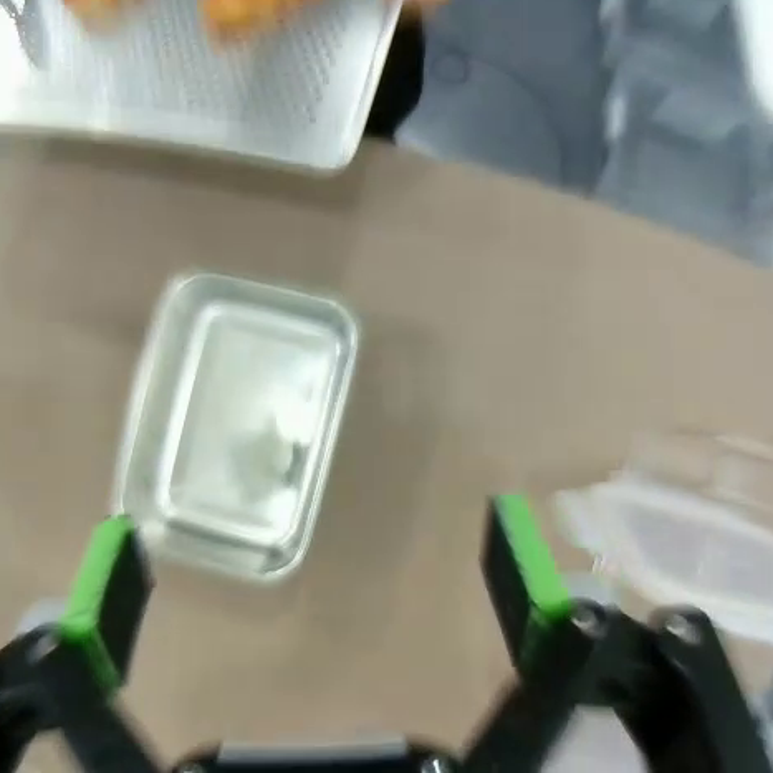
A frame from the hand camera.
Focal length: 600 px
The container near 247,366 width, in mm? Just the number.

147

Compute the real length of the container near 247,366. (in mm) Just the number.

209

